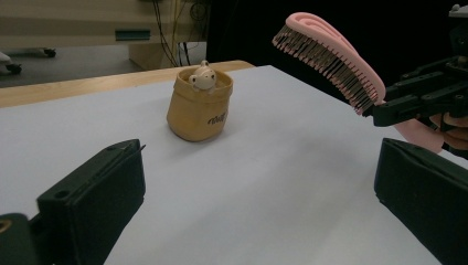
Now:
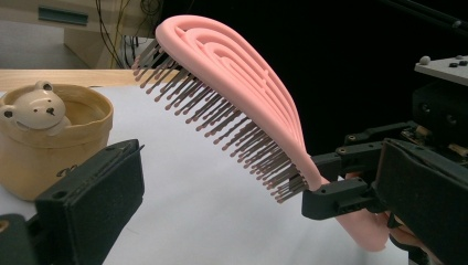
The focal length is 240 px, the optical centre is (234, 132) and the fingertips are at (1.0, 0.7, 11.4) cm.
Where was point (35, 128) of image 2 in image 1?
[203, 89]
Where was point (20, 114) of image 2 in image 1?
[199, 79]
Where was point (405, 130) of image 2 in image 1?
[449, 62]
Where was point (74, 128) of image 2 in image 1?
[219, 90]
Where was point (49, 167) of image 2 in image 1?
[205, 116]
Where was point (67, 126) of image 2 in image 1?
[216, 88]
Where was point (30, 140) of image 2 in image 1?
[198, 98]
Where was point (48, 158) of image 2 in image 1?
[205, 110]
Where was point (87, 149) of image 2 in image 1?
[222, 105]
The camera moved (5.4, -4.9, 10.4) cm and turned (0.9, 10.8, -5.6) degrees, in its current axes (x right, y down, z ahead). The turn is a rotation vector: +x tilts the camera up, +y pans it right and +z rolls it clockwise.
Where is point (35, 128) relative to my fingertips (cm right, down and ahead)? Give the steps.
Match in image 1: (203, 89)
Lens distortion: small
With the camera's turn undone = (203, 89) rotated by (-0.9, -10.8, 5.6) degrees = (160, 86)
Parallax in x = 160 - 35 = 125 px
Pixels from centre = 160 - 234 = -74 px
Depth = (focal length × move right - pixels from centre × move ahead) / parallax = (240 × 5.4 - (-74) × 10.4) / 125 = (1296 - (-769.6)) / 125 = 2065.6 / 125 = 16.5 cm
Right of the camera = (x - centre x) × depth / focal length = (35 - 234) × 16.5 / 240 = -13.7 cm
Down from the camera = (y - centre y) × depth / focal length = (128 - 132) × 16.5 / 240 = -0.3 cm
From the fingertips = (right, down, depth) - fingertips = (-13.7, -0.3, 16.5) - (1.0, 0.7, 11.4) = (-14.7, -1.0, 5.1) cm
Between the fingers? no
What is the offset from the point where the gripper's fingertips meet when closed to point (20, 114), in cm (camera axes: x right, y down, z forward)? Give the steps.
Match in image 1: (199, 79)
Lens distortion: small
With the camera's turn undone = (199, 79) rotated by (-0.9, -10.8, 5.6) degrees = (157, 75)
Parallax in x = 157 - 20 = 137 px
Pixels from centre = 157 - 234 = -77 px
Depth = (focal length × move right - pixels from centre × move ahead) / parallax = (240 × 5.4 - (-77) × 10.4) / 137 = (1296 - (-800.8)) / 137 = 2096.8 / 137 = 15.3 cm
Right of the camera ≈ -13.8 cm
Down from the camera ≈ -1.2 cm
From the fingertips = (right, down, depth) - fingertips = (-13.8, -1.2, 15.3) - (1.0, 0.7, 11.4) = (-14.8, -1.9, 3.9) cm
Between the fingers? no
